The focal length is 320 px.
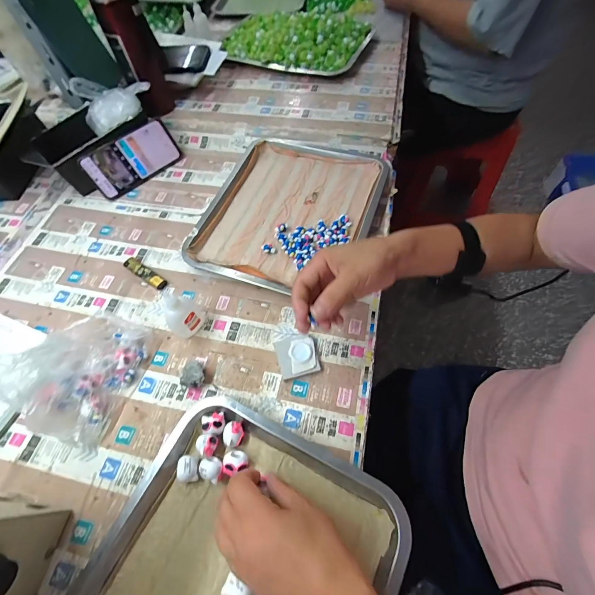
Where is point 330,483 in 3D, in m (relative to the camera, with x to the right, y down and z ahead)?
(0.035, 0.197, 0.335)

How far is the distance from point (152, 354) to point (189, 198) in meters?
0.29

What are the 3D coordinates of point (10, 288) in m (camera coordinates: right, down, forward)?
(-0.440, -0.014, 0.485)

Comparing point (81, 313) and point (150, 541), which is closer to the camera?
point (150, 541)

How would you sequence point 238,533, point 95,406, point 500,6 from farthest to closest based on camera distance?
1. point 500,6
2. point 95,406
3. point 238,533

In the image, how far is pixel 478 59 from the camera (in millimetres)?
710

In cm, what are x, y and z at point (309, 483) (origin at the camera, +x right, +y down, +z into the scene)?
(1.3, 19.6, 33.5)

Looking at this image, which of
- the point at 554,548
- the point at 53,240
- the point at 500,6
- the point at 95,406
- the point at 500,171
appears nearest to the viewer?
the point at 554,548

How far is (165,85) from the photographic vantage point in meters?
0.62

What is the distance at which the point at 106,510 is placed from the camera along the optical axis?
0.34m

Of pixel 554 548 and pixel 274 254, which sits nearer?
pixel 554 548

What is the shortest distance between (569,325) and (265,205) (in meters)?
1.16

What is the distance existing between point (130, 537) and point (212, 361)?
0.636ft

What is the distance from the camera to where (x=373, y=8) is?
0.73 metres

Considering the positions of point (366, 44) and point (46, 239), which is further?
point (366, 44)

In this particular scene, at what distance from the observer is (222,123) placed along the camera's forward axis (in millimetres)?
620

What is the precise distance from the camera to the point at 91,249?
0.52 m

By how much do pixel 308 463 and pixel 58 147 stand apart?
2.216 feet

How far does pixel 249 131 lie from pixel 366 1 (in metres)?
0.45

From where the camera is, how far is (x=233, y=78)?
679 mm

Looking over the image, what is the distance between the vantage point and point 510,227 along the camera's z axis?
1.259 ft

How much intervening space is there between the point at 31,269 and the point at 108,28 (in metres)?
0.41

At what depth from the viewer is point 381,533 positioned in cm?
30.6
